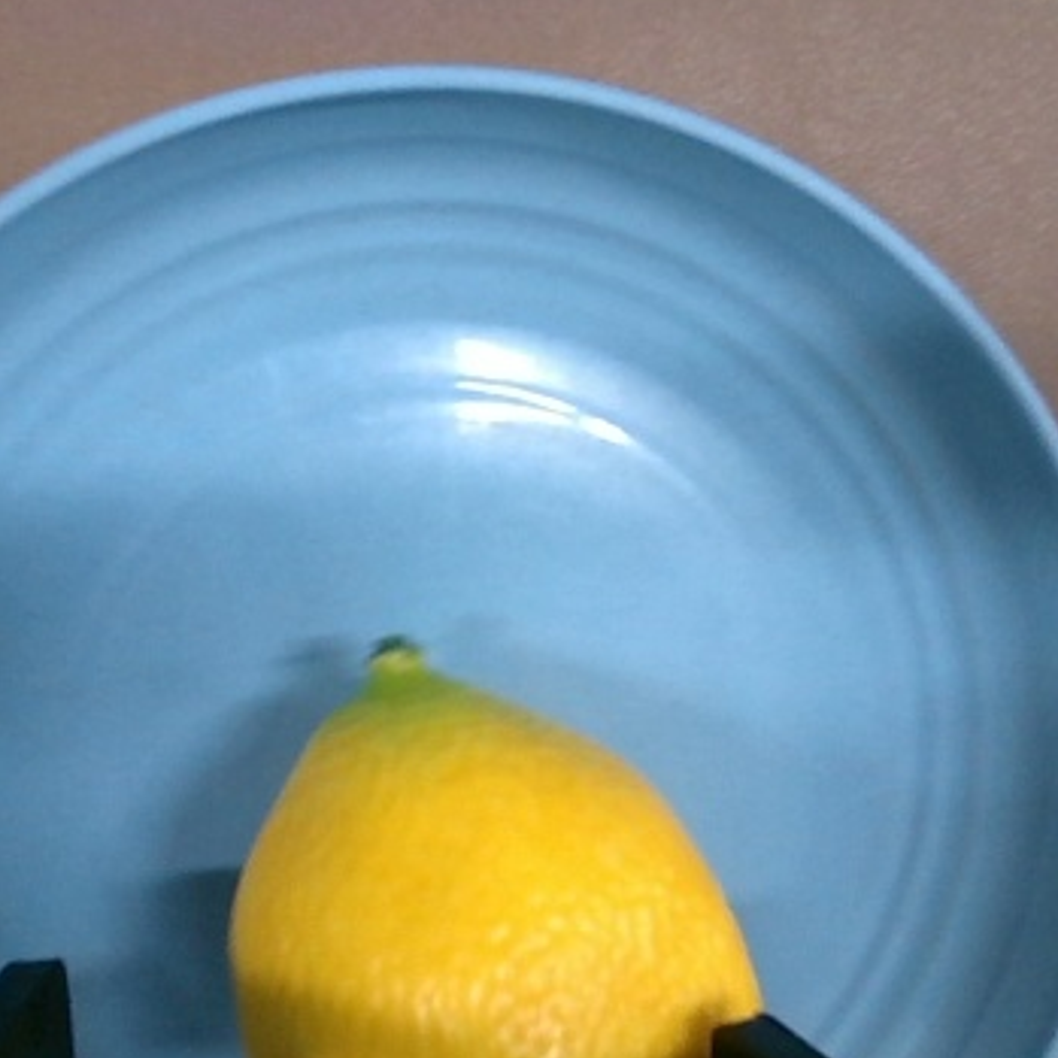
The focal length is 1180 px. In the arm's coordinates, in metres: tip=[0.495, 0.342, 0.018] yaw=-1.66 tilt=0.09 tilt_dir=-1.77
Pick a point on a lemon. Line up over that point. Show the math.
Lemon: at (498, 983)
Spot straight below the gripper: (409, 974)
Error right in the image ≈ 0.010 m
Error up in the image ≈ 0.016 m
Image right, in the arm's axes = (cos(yaw), sin(yaw)) = (cos(-1.66), sin(-1.66)) = (-0.089, -0.996)
Image up, in the arm's axes = (-sin(yaw), cos(yaw)) = (0.996, -0.089)
Move = error right × image right + error up × image up = 0.010 × (-0.089, -0.996) + 0.016 × (0.996, -0.089) = (0.015, -0.011) m
New position = tip + move = (0.495, 0.342) + (0.015, -0.011) = (0.510, 0.331) m
Length of the move = √(0.015² + (-0.011)²) = 0.019 m
Lined up before moving (within 0.02 m)? 0.019 < 0.02, so yes
